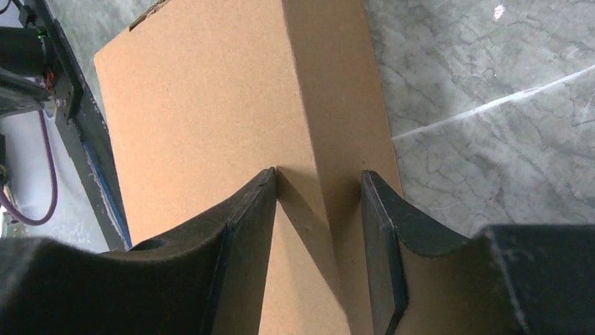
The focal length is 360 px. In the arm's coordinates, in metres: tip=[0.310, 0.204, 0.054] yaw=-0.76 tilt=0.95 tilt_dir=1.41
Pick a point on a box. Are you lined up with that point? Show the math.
Box: pixel (238, 73)
Spot straight below the gripper: (321, 177)
Gap right in the picture ≈ -0.029 m
Gap up in the picture ≈ 0.042 m
Picture right, in the arm's axes = (cos(yaw), sin(yaw)) = (cos(-0.76), sin(-0.76)) = (0.725, -0.689)
Picture up, in the arm's axes = (-sin(yaw), cos(yaw)) = (0.689, 0.725)
Move = gap right × picture right + gap up × picture up = -0.029 × (0.725, -0.689) + 0.042 × (0.689, 0.725) = (0.008, 0.050) m
New position = tip + move = (0.310, 0.204) + (0.008, 0.050) = (0.318, 0.254) m
Distance to move = √(0.008² + 0.050²) = 0.051 m
Lined up (within 0.02 m)? 0.051 ≥ 0.02, so no
